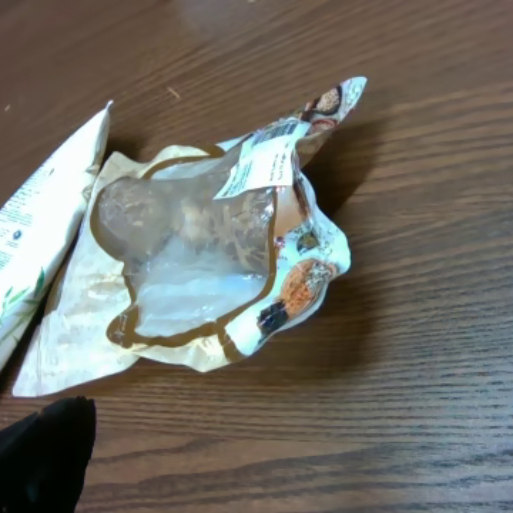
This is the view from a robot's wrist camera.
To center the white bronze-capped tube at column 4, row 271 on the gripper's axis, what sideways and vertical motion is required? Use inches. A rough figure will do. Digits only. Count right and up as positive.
[-7, -2]
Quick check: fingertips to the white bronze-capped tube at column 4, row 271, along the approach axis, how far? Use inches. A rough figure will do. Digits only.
7
